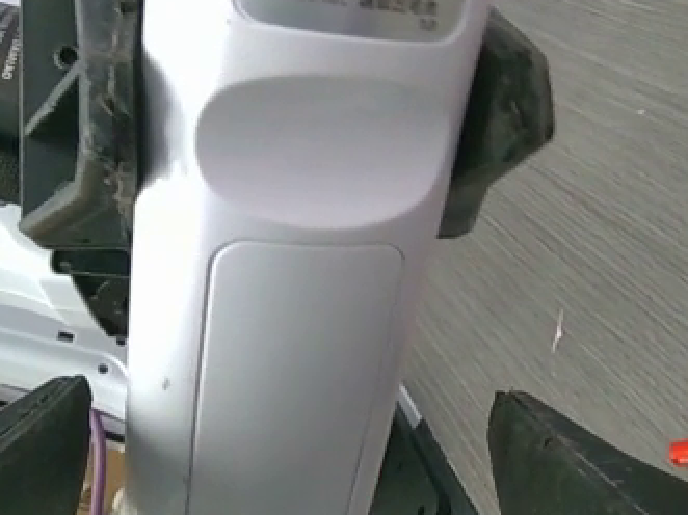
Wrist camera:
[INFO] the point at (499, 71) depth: 4 inches.
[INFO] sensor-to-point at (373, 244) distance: 4 inches.
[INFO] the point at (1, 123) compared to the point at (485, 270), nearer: The point at (1, 123).
